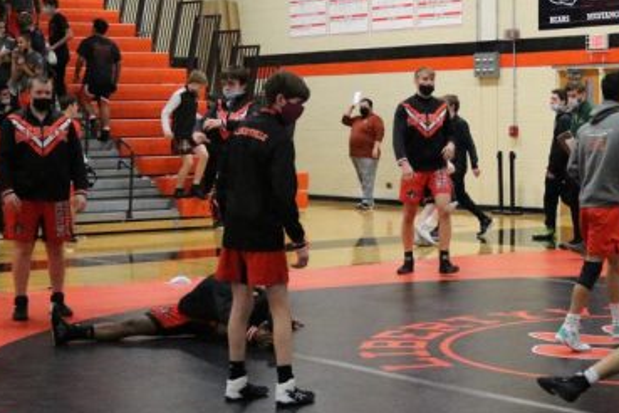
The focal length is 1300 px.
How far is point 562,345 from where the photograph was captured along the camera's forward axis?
26.8 feet

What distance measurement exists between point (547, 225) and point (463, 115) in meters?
5.93

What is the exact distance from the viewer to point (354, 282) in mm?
11741

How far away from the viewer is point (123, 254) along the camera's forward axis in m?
14.7

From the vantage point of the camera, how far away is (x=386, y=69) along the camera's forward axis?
884 inches

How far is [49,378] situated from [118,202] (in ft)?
35.9

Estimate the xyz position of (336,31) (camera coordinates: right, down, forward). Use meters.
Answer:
(0.49, -3.17, 23.61)

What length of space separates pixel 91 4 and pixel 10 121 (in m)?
15.4

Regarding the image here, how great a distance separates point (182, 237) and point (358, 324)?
23.7 feet

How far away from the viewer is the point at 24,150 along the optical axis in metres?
9.32

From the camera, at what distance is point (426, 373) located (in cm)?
751

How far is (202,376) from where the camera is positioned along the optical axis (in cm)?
765

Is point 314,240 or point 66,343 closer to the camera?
point 66,343

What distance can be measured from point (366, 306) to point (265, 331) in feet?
6.17

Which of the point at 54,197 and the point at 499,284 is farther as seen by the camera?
the point at 499,284

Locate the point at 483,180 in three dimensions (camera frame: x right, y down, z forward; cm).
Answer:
(277, -41, 2051)

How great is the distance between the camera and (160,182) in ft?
63.1

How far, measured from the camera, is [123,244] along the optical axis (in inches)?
622

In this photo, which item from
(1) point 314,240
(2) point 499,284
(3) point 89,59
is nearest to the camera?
(2) point 499,284

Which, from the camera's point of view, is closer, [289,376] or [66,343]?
[289,376]

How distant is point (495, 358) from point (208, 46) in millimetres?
17051

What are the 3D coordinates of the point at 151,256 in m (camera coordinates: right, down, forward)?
(-1.68, 0.53, 14.39)

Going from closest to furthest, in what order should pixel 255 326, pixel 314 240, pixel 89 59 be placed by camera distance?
pixel 255 326, pixel 314 240, pixel 89 59
